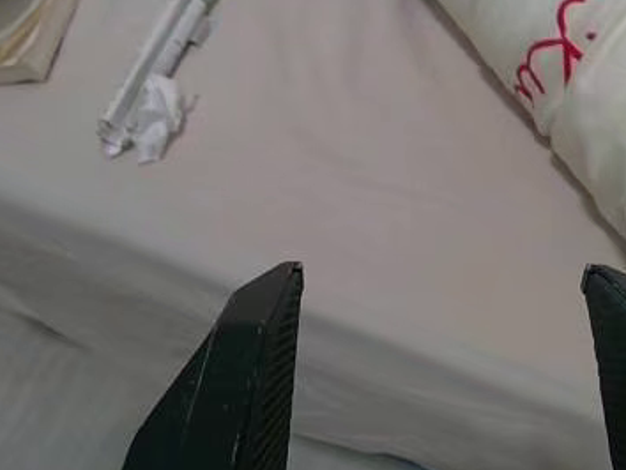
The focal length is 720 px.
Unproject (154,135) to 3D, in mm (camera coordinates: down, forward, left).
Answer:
(-61, 446, 96)

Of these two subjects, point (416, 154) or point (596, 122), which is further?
point (416, 154)

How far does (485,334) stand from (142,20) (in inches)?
12.72

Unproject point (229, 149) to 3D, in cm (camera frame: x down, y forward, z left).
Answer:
(-5.2, 43.9, 5.0)

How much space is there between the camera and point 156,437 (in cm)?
7.7

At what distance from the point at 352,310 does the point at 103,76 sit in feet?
0.795

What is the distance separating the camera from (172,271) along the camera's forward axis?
0.422 m

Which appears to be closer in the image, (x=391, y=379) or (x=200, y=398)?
(x=200, y=398)

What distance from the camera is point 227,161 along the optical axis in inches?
17.14

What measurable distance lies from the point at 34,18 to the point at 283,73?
0.182m

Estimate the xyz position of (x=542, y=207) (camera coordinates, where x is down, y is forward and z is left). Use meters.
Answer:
(-0.014, 0.373, -0.122)

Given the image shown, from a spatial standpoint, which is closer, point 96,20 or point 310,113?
point 310,113

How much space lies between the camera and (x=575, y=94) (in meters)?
0.330

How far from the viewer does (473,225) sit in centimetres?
37.9

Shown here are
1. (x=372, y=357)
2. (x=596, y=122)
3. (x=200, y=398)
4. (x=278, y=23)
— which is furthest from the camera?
(x=278, y=23)

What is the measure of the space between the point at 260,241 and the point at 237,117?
0.089 metres

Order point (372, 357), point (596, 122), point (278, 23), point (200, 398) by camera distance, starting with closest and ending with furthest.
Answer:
point (200, 398)
point (596, 122)
point (372, 357)
point (278, 23)

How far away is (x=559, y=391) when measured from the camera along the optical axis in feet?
1.096

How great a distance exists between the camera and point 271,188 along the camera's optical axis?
42.0 centimetres

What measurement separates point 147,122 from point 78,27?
119mm

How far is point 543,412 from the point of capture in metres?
0.340

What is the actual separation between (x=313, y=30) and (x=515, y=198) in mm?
180

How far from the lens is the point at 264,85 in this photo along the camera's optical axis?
45.6 cm
